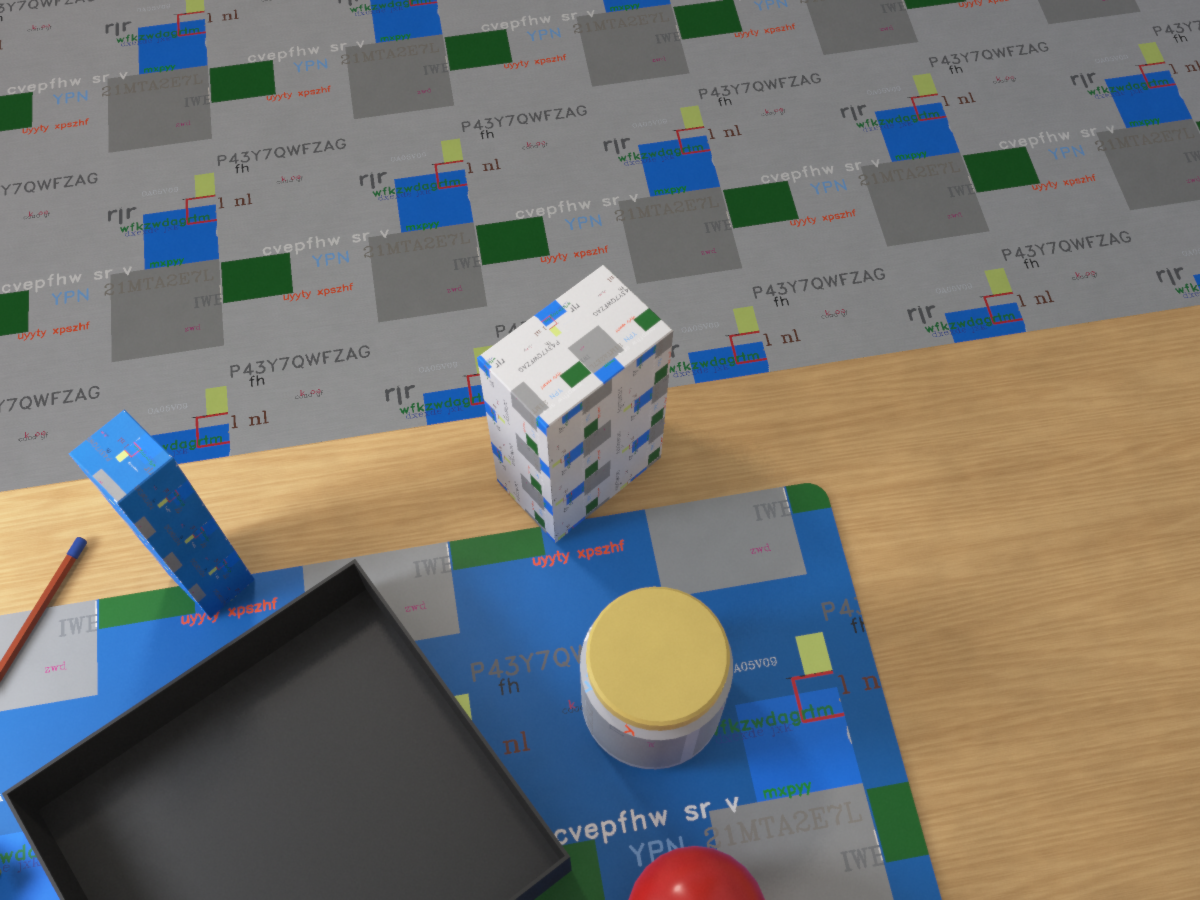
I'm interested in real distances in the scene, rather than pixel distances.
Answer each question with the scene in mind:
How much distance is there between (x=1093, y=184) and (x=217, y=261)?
51.99 inches

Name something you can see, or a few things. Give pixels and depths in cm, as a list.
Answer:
- bin (292, 777): 79.9 cm

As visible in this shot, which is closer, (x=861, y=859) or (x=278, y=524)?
(x=861, y=859)

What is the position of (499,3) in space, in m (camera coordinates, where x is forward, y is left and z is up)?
(2.146, 0.165, 0.734)

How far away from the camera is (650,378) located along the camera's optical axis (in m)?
0.778

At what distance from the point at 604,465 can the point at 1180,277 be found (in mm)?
1397

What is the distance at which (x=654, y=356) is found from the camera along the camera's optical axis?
29.81 inches

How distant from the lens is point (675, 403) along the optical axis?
36.27 inches

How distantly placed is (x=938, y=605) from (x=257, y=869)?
1.500ft

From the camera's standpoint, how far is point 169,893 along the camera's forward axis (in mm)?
769

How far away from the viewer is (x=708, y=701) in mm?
723

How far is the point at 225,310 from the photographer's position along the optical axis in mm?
1882

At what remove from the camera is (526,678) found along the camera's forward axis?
0.830 m

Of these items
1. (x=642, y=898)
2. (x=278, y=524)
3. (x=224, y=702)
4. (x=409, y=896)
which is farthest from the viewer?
(x=278, y=524)

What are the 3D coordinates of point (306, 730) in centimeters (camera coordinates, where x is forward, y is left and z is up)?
(81.2, 18.3, -17.5)

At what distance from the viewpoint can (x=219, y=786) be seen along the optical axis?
0.797 m

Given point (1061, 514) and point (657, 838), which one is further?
point (1061, 514)

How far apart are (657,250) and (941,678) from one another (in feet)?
3.900
